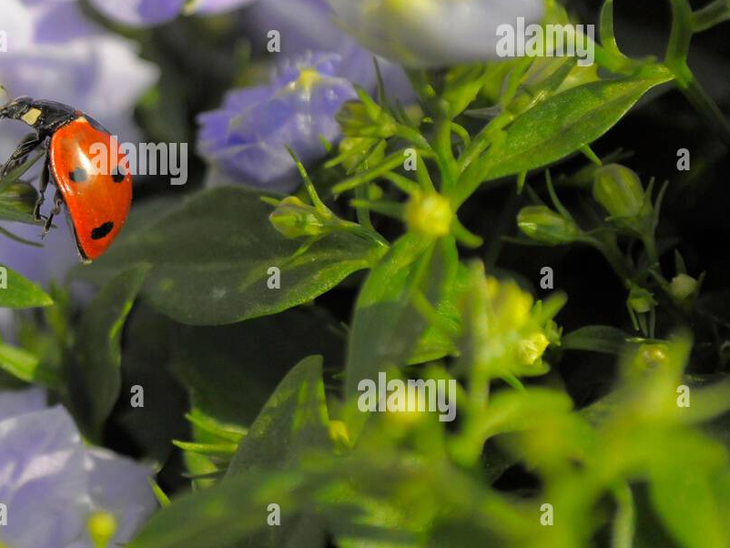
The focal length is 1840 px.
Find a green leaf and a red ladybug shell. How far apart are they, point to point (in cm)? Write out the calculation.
Green leaf: at (233, 260), depth: about 7.7 cm
Red ladybug shell: at (90, 183), depth: about 7.8 cm
Gap in the image plane: about 0.7 cm
Depth gap = 7.8 - 7.7 = 0.1 cm
Total distance = sqrt(gap in the image plane^2 + depth gap^2) = sqrt(0.7^2 + 0.1^2) = 0.7 cm
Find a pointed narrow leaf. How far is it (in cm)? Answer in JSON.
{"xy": [293, 536], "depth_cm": 7.3}
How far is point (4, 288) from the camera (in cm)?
7.6
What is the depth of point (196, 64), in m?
0.10
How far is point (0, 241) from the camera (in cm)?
8.7
